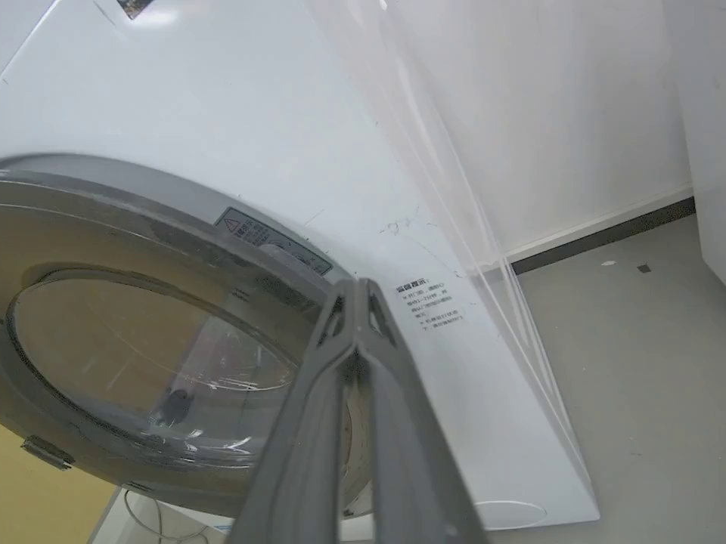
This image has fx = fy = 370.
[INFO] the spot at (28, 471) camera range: 85 cm
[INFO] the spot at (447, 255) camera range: 22 cm
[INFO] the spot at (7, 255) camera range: 23 cm
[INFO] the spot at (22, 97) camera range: 19 cm
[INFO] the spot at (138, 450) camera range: 45 cm
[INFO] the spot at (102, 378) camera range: 41 cm
